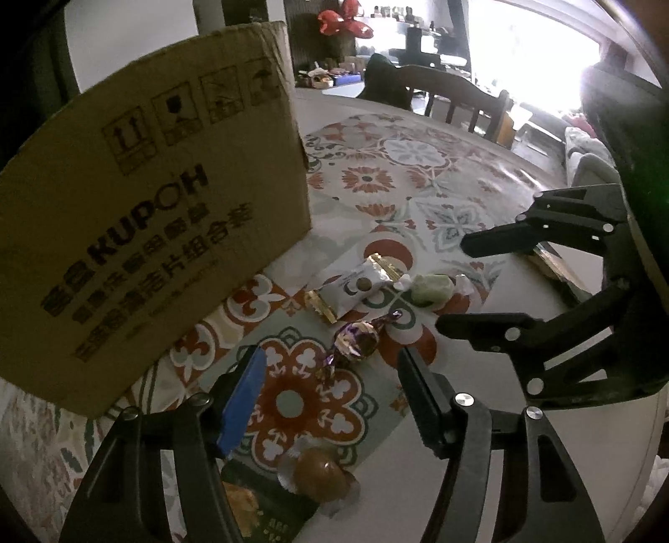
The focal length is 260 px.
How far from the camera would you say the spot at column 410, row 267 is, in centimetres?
~17.1 centimetres
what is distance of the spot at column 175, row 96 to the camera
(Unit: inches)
~2.5 inches
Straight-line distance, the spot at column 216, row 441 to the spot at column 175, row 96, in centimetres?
~12.0 centimetres
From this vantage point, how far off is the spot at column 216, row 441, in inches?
~2.3 inches
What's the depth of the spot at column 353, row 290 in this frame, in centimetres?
~15.1 centimetres
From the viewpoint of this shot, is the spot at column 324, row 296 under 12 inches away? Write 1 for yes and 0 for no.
1
